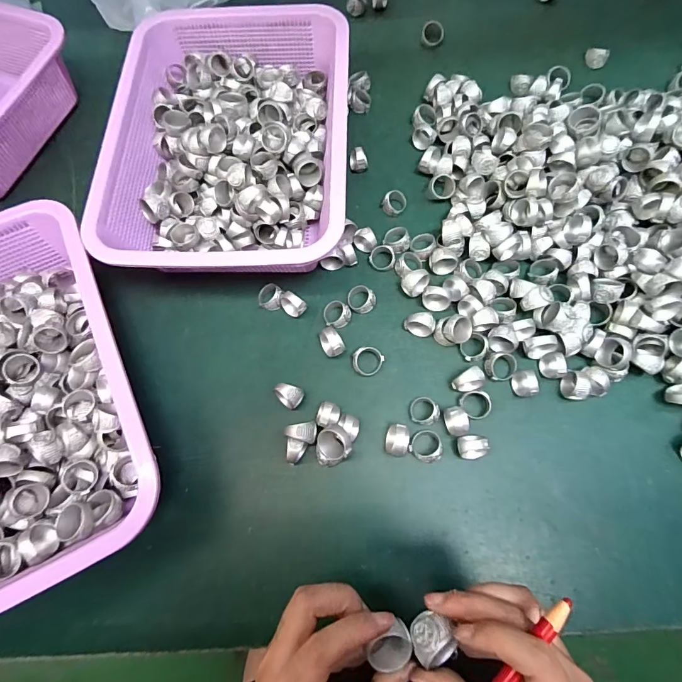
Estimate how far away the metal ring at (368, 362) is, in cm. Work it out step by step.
Edge pixels: (351, 361), (385, 361)
Actual size ≈ 3.0 cm
Size in pixels = 385 - 351 = 34 px
Focal length ≈ 400 px
Depth = focal length × actual size / size in pixels = 400 × 3.0 / 34 = 35.3 cm
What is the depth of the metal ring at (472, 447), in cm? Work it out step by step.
Edge pixels: (456, 447), (489, 447)
Actual size ≈ 2.8 cm
Size in pixels = 489 - 456 = 33 px
Depth = focal length × actual size / size in pixels = 400 × 2.8 / 33 = 33.9 cm
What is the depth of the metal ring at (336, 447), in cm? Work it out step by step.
Edge pixels: (334, 424), (334, 465)
Actual size ≈ 3.5 cm
Size in pixels = 465 - 424 = 41 px
Depth = focal length × actual size / size in pixels = 400 × 3.5 / 41 = 34.1 cm
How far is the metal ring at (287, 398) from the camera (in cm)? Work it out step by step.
Edge pixels: (273, 389), (303, 399)
Actual size ≈ 2.7 cm
Size in pixels = √((303 - 273)² + (399 - 389)²) = 32 px
Depth = focal length × actual size / size in pixels = 400 × 2.7 / 32 = 33.8 cm
